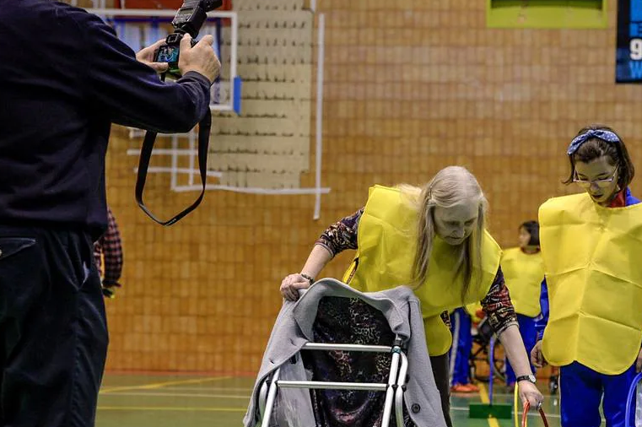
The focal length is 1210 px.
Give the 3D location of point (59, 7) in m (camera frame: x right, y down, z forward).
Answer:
(-0.61, -0.48, 2.88)

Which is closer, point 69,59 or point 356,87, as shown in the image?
point 69,59

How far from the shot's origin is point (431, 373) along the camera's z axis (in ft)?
15.8

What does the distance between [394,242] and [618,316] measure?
1002 mm

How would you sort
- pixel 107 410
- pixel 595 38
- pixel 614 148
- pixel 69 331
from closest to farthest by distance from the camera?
pixel 69 331 < pixel 614 148 < pixel 107 410 < pixel 595 38

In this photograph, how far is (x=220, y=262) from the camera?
559 inches

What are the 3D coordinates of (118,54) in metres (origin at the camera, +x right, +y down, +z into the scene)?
(-0.48, -0.38, 2.89)

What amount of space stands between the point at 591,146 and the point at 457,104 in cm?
907

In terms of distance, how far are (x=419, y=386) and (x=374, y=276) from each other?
20.8 inches

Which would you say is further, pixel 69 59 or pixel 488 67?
pixel 488 67

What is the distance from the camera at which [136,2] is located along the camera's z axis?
1430cm

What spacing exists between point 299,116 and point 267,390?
9.54 metres

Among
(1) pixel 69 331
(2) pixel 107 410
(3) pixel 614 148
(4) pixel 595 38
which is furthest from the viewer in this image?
(4) pixel 595 38

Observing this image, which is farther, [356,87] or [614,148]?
[356,87]

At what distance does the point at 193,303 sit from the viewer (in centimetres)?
1417

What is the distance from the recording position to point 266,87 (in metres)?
14.2

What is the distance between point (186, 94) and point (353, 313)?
6.96 feet

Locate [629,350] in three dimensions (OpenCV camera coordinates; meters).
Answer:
(1.29, 0.57, 4.99)

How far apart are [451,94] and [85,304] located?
11515mm

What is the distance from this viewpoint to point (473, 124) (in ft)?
46.0

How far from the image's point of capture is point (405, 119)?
46.3 ft

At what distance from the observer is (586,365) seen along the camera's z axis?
499cm

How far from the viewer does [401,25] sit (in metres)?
14.1
